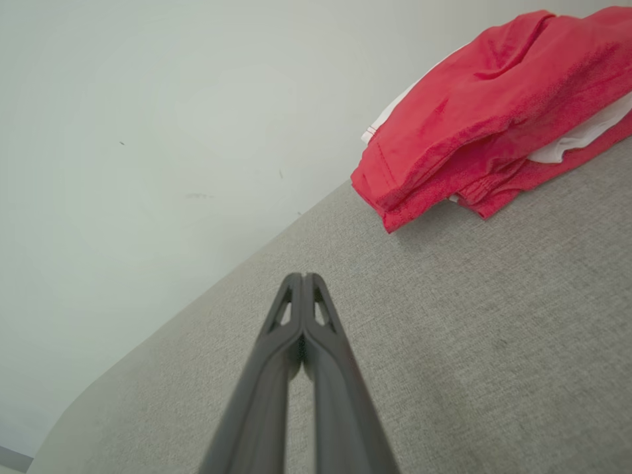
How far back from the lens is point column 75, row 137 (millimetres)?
548 mm.
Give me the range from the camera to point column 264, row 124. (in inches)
22.4 in.
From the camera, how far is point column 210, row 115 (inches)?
21.7 in.
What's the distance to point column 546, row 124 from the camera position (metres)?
0.172 m.
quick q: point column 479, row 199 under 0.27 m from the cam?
Yes.
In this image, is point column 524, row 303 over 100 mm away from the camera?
Yes.
